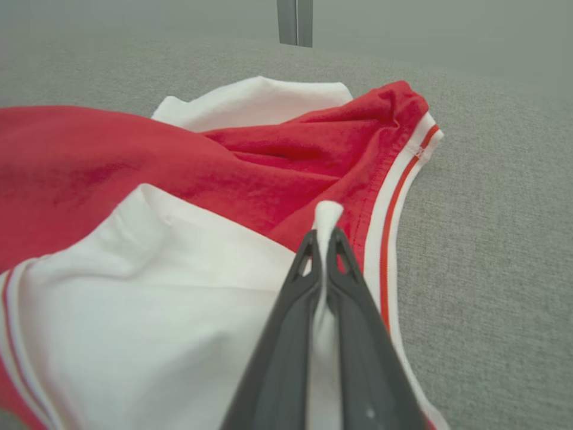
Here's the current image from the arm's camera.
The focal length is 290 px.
<question>Assess if the garment at [80, 173] is at a larger distance from the camera than the spot at [508, 394]. Return a boolean.</question>
<answer>True</answer>
<question>Compare the depth of the spot at [62, 232] and the spot at [302, 69]. Which is farther?</question>
<answer>The spot at [302, 69].</answer>
<question>Compared with the spot at [164, 138], is the spot at [492, 341] closer to the camera? Return a boolean.</question>
<answer>True</answer>
<question>Estimate how far from the lens the spot at [428, 178] is.</question>
<answer>Around 17.0cm.</answer>
